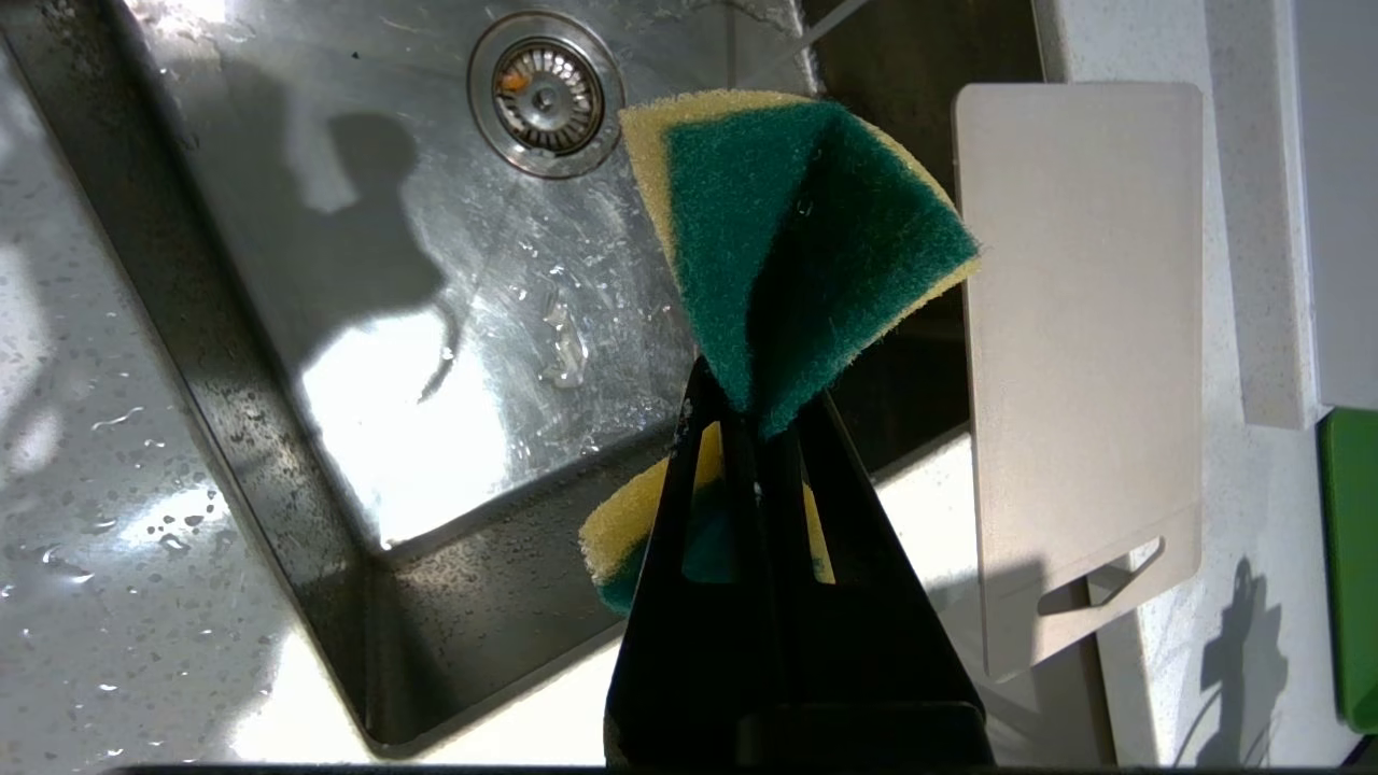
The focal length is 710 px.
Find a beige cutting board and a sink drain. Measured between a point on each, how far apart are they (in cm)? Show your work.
Beige cutting board: at (1079, 154), depth: about 45.0 cm
Sink drain: at (543, 73), depth: about 50.9 cm
Difference across the image: about 36.6 cm
Depth difference = 50.9 - 45.0 = 5.9 cm
Straight-line distance = sqrt(difference across the image^2 + depth difference^2) = sqrt(36.6^2 + 5.9^2) = 37.1 cm
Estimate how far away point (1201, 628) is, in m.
0.58
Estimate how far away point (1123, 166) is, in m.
0.47
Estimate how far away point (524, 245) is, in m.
0.51
